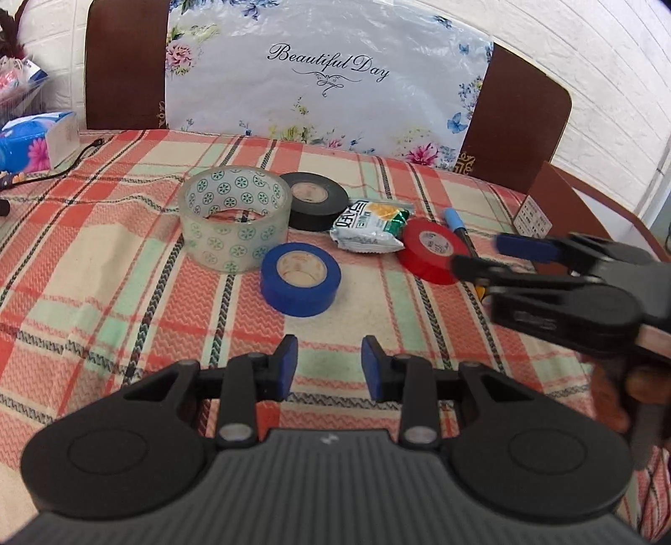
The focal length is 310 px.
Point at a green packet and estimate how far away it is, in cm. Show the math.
Pixel: (371, 226)
Edge pixels: (333, 225), (402, 228)
Size in the image = √((402 − 333)² + (228 − 225)²) = 69 px
True size ≈ 5.8 cm
Depth = focal length × true size ÷ size in the image = 310 × 5.8 ÷ 69 = 26.1 cm
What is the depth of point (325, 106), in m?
0.408
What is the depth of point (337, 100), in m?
0.404
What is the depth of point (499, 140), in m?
0.446
